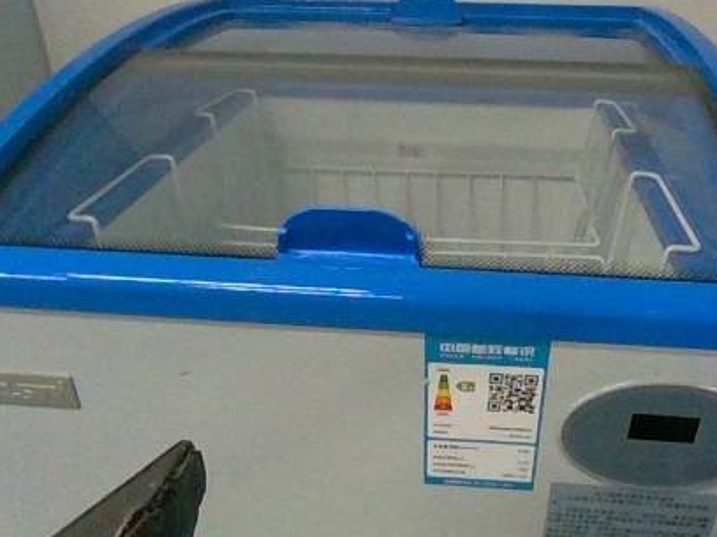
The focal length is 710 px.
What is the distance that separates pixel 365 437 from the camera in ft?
1.280

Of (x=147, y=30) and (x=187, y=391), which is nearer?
(x=187, y=391)

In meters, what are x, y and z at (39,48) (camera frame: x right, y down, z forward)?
(-0.393, -0.271, 0.926)

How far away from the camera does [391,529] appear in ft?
1.370

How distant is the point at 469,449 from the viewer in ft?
1.249

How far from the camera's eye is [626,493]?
1.231 feet

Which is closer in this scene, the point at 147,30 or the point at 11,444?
the point at 11,444

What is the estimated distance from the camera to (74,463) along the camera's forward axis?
1.459ft

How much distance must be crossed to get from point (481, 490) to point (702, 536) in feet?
0.434

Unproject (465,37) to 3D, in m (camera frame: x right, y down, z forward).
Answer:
(0.109, -0.230, 0.714)

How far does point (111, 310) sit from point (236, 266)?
0.235 ft

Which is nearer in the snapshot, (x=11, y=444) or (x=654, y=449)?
(x=654, y=449)

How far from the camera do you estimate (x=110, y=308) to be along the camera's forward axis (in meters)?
0.384

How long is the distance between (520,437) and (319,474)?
4.74 inches

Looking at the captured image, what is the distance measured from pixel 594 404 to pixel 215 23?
608mm

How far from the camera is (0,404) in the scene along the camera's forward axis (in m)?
0.433

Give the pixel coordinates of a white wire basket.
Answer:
(439, 217)

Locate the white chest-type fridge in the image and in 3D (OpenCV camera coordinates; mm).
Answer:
(208, 421), at (-86, 89, 407)

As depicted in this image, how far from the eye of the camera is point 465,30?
75.9 centimetres
